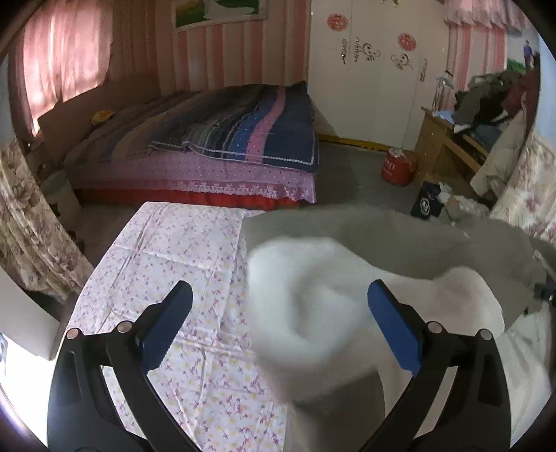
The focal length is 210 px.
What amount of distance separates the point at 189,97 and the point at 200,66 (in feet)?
2.624

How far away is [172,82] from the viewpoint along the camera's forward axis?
2337 mm

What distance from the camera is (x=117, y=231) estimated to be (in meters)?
1.187

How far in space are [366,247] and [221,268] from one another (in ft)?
0.494

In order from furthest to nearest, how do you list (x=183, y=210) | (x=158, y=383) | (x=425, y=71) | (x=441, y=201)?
1. (x=425, y=71)
2. (x=441, y=201)
3. (x=183, y=210)
4. (x=158, y=383)

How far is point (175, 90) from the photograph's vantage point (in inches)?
95.80

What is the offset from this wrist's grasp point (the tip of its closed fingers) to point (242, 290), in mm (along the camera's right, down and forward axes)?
(-36, 32, 74)

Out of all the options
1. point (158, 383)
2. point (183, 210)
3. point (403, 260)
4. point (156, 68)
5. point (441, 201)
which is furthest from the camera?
point (156, 68)

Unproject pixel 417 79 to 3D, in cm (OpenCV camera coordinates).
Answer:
(148.8, -153.4, 154.3)

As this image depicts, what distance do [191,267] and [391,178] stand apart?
1887 mm

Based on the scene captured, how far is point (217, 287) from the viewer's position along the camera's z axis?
0.206m

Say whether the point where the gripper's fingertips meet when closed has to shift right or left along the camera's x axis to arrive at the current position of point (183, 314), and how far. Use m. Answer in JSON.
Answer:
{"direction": "left", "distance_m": 0.045}

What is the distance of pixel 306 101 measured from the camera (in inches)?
65.55

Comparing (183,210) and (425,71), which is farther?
(425,71)

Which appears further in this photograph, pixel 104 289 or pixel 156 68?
pixel 156 68

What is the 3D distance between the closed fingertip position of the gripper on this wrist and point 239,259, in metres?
0.110

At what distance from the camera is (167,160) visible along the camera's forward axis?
3.424ft

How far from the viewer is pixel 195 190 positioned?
117.5 centimetres

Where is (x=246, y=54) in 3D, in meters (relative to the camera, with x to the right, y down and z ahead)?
(-0.401, -2.134, 2.085)

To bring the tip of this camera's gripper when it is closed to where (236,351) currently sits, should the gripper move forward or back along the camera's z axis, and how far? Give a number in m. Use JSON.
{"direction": "forward", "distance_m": 0.029}

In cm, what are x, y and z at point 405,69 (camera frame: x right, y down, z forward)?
(133.1, -160.1, 151.4)

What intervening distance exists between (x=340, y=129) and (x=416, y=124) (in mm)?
932

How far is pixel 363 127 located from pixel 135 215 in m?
2.387

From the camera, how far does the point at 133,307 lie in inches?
7.02

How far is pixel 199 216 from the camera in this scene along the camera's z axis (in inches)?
11.07

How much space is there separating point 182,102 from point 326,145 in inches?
61.84
